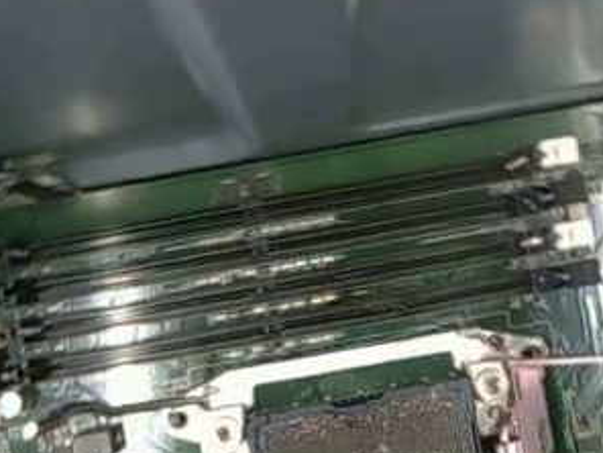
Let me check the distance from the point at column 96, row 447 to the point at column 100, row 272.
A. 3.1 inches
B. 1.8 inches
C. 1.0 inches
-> B
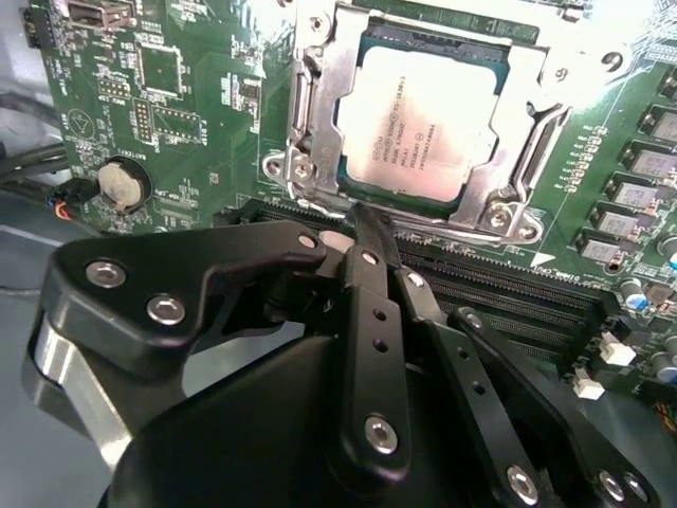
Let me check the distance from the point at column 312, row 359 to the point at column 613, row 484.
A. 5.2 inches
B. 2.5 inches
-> B
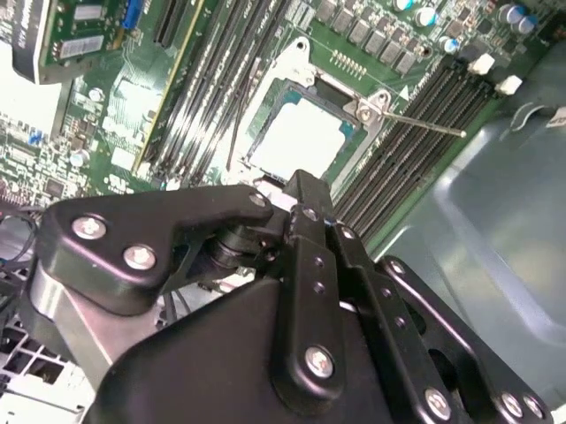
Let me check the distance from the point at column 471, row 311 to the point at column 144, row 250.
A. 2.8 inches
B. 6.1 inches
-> B
